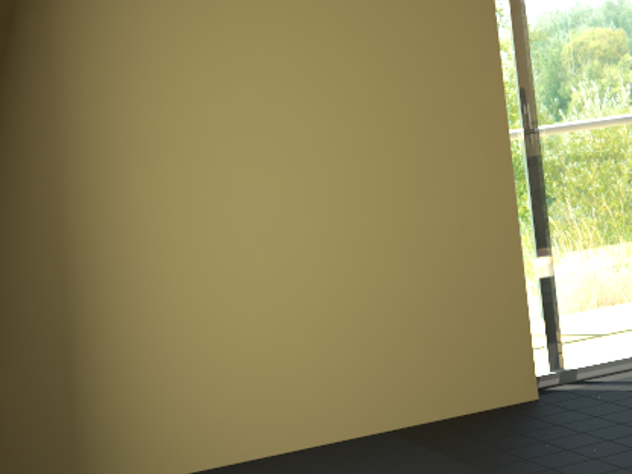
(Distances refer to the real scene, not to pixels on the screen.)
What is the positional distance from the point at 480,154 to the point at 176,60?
120 cm

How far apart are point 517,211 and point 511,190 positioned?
0.08 meters

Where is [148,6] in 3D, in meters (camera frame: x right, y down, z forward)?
(-0.57, -0.77, 4.54)

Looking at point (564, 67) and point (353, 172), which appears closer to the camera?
point (353, 172)

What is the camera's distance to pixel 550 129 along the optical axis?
209 inches

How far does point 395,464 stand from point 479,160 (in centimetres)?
123

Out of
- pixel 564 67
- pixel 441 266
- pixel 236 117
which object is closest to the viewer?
pixel 236 117

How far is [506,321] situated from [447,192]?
1.79ft

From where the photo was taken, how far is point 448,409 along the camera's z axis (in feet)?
16.4

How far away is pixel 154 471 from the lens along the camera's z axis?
459 centimetres

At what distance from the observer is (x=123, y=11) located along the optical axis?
4505 millimetres

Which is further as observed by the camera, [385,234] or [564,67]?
[564,67]

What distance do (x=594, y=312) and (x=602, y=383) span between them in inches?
12.0

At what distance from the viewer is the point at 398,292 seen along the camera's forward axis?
490 centimetres

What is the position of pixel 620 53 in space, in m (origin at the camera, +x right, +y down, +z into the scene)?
(1.21, -0.73, 5.42)

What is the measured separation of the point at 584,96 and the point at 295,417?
1.74m

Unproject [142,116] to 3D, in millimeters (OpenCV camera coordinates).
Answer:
(-587, -407, 4538)

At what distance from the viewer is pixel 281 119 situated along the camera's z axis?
15.5ft

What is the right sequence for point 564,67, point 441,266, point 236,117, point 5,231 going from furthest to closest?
1. point 564,67
2. point 441,266
3. point 236,117
4. point 5,231

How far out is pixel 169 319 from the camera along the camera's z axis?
4.59 metres

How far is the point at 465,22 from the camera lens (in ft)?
16.3

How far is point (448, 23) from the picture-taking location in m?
4.95
